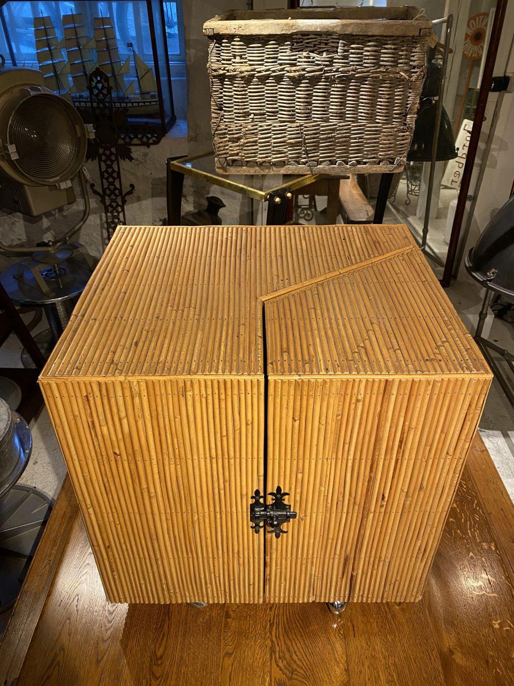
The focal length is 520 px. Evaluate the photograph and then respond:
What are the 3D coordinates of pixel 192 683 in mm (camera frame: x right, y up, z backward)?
(-146, -771, -1179)

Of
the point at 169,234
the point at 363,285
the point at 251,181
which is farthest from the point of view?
the point at 251,181

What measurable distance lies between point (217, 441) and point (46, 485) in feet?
4.98

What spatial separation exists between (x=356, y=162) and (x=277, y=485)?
75 centimetres

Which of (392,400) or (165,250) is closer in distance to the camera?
(392,400)

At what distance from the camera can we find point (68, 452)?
0.98 metres

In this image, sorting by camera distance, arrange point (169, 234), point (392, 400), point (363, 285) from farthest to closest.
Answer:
point (169, 234), point (363, 285), point (392, 400)

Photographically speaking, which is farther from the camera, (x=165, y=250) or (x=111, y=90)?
(x=111, y=90)

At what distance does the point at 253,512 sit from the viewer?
1.07 metres

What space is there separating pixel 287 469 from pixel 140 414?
1.01 ft

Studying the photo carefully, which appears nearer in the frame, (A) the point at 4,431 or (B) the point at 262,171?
(B) the point at 262,171

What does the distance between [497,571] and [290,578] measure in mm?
602

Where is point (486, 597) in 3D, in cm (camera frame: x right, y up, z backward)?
(59, -66, -134)

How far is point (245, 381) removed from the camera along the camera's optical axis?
89 cm

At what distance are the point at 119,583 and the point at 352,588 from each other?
0.55 meters

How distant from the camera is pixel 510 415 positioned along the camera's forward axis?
7.85ft

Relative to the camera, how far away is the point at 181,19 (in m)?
2.58

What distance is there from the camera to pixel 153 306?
1.08m

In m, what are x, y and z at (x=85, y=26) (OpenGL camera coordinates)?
(-0.86, 1.59, -2.61)

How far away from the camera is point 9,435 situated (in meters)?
1.50

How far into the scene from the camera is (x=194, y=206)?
3.04 meters

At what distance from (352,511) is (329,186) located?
149 centimetres

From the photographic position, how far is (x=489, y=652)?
48.3 inches
